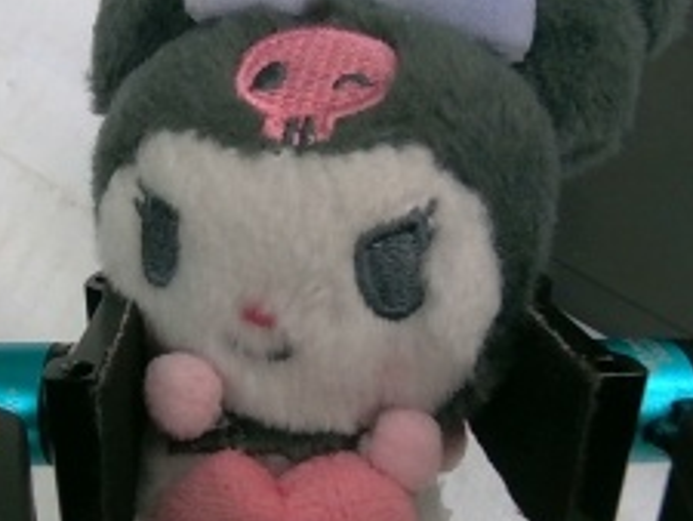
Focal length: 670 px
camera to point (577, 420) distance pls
I'd say 76 millimetres.
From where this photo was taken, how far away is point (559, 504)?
Point (559, 504) sits about 78 millimetres away.
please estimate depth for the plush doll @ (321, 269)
It's roughly 65 millimetres from the lens.
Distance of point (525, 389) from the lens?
It's roughly 85 millimetres from the lens.
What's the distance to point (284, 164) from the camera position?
Looks like 65 millimetres.
